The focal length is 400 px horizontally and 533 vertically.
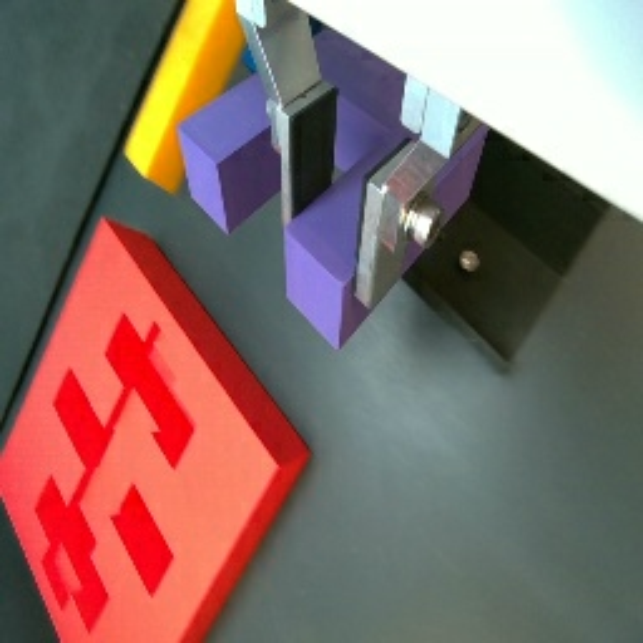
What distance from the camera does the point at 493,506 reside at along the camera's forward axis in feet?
0.811

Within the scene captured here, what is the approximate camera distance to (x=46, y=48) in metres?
0.369

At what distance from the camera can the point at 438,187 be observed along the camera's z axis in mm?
175

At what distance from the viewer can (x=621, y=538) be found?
220 millimetres

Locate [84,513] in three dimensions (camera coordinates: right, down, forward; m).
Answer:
(-0.205, 0.127, 0.347)

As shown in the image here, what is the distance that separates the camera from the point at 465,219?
0.259 m

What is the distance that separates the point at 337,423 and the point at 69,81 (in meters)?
0.360

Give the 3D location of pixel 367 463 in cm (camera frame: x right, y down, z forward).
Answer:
(3.9, 7.5, 28.3)

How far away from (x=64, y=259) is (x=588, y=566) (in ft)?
1.670

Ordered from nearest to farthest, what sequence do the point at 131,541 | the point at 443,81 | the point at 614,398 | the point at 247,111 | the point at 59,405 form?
the point at 443,81
the point at 247,111
the point at 614,398
the point at 131,541
the point at 59,405

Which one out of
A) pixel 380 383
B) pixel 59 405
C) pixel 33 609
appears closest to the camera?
pixel 380 383

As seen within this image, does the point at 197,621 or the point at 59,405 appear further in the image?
the point at 59,405

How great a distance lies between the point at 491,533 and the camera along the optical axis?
0.247 m

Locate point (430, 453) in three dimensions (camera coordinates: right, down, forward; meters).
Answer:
(0.079, 0.065, 0.265)

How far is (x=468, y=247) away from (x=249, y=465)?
7.11 inches

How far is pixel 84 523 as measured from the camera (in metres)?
0.355

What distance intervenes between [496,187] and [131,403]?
0.299m

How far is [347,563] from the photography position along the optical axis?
284mm

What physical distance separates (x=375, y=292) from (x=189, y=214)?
0.278m

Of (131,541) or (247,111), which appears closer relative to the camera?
(247,111)

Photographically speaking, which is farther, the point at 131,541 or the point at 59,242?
the point at 59,242

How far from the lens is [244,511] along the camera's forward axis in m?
0.261

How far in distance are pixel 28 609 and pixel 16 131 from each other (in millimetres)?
358
